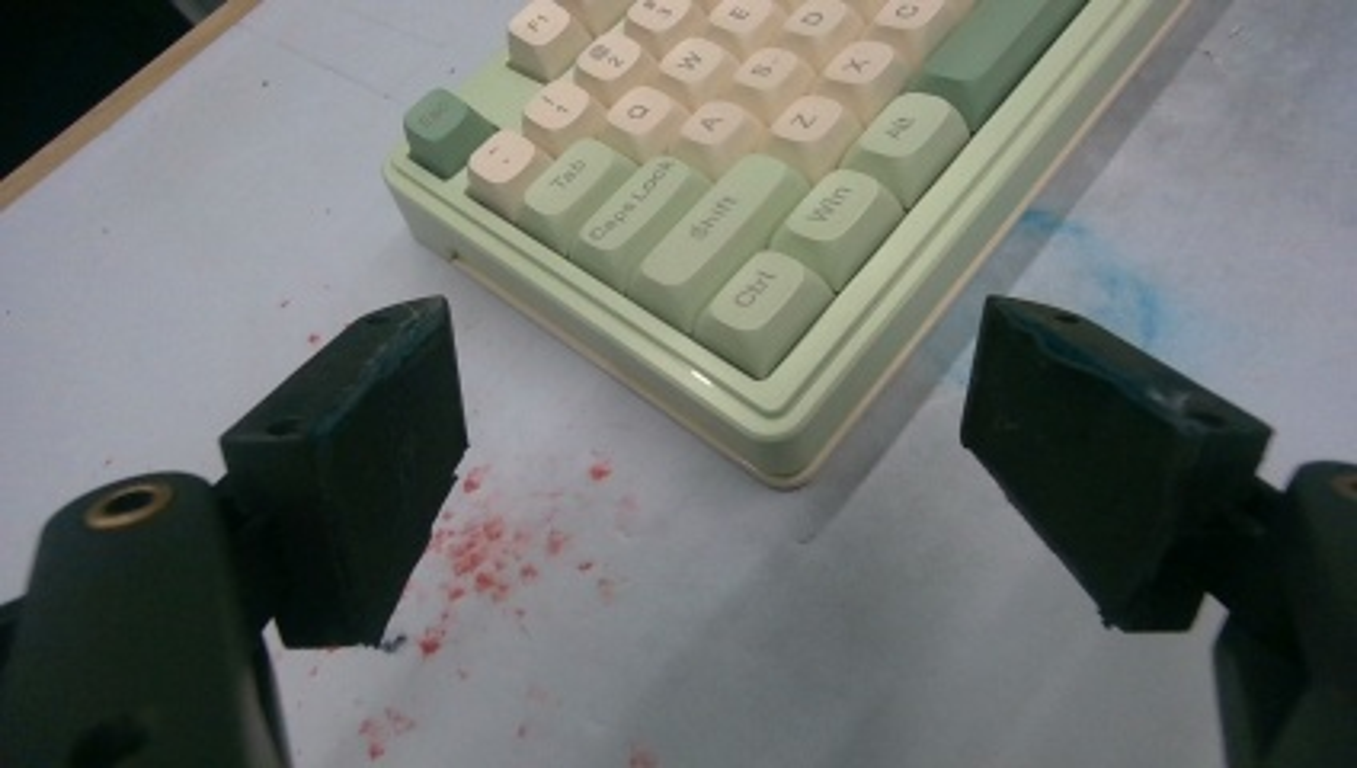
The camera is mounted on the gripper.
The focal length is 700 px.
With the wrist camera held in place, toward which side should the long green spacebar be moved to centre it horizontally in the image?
Left

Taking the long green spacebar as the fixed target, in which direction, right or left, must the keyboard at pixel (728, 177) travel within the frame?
Right

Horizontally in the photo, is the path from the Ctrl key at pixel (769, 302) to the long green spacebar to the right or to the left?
Right

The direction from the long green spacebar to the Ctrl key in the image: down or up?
Down

